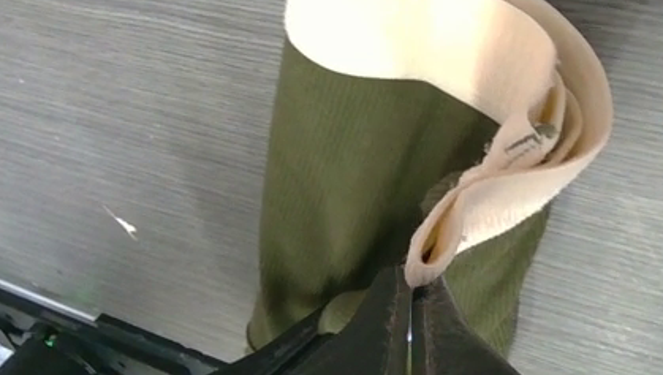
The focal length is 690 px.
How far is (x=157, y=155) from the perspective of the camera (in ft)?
0.982

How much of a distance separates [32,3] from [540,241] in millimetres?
207

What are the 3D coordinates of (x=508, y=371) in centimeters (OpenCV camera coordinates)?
(2.2, 2.3, 8.3)

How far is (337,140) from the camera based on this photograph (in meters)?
0.218

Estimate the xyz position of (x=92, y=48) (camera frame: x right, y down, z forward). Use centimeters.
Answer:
(-8.8, -5.2, 27.2)

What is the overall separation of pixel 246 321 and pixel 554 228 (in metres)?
0.196

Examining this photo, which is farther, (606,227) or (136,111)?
(136,111)

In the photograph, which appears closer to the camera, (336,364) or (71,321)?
(336,364)

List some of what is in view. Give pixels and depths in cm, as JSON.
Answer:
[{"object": "cream waistband", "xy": [431, 22], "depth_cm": 17.7}]

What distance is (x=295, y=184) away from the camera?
242 mm

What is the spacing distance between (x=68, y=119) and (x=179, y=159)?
0.059 metres

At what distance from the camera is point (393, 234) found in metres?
0.244

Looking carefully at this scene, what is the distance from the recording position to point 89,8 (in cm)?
25.8

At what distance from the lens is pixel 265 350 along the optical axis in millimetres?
263

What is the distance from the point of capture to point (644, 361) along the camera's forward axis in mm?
231

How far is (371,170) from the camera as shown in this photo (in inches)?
8.69

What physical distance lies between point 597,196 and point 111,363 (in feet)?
1.206

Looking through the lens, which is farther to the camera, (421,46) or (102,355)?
(102,355)
